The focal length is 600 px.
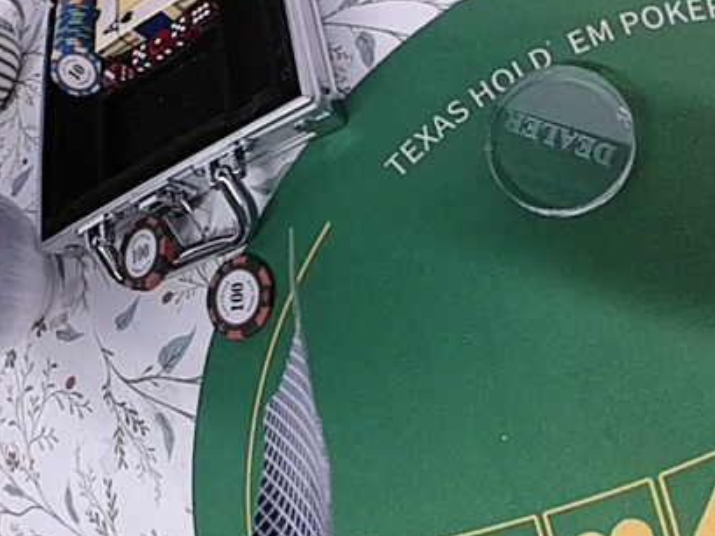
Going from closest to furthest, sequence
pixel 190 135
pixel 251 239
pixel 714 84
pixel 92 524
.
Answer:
pixel 714 84 → pixel 190 135 → pixel 251 239 → pixel 92 524

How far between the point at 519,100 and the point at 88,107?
0.29 metres

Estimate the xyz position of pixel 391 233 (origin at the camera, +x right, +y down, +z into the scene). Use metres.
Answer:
(0.014, -0.014, 0.252)

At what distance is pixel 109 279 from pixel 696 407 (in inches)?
12.26

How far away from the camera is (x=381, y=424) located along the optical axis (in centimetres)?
24.0

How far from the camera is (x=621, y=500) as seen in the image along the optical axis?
0.19 metres

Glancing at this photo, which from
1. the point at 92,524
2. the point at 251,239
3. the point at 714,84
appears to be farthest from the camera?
the point at 92,524

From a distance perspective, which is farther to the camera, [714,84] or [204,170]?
[204,170]

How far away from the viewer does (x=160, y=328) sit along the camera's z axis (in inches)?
12.18

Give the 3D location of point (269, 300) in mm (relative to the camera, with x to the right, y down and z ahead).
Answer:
(-41, 15, 272)

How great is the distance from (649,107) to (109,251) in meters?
0.27

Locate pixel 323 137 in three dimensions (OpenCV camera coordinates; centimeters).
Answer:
(-1.6, -6.1, 27.7)

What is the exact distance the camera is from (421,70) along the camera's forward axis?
25.8 cm

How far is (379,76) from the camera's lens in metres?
0.27

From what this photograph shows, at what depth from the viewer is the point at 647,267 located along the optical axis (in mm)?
201

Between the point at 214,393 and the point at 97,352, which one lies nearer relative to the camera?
the point at 214,393

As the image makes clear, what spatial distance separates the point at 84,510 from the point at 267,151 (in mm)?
242

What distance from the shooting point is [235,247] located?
0.28 metres

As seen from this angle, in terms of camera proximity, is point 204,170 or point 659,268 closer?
point 659,268

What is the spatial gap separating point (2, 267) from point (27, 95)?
209 millimetres

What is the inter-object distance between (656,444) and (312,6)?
0.831 ft

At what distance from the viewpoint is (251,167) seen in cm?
29.3

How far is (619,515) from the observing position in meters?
0.19
